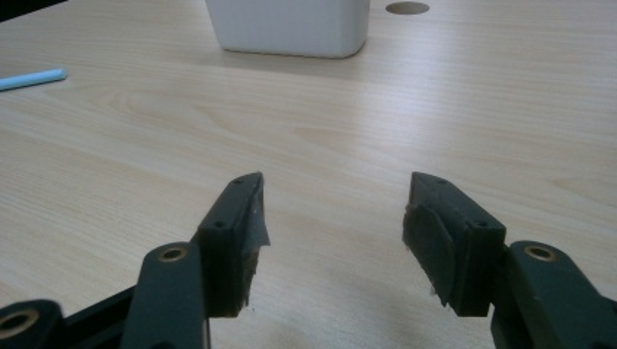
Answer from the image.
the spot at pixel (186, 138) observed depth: 21 centimetres.
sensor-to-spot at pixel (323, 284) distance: 13 centimetres.
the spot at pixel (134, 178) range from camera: 19 centimetres.
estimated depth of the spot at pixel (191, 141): 21 centimetres.
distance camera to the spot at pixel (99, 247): 15 centimetres.
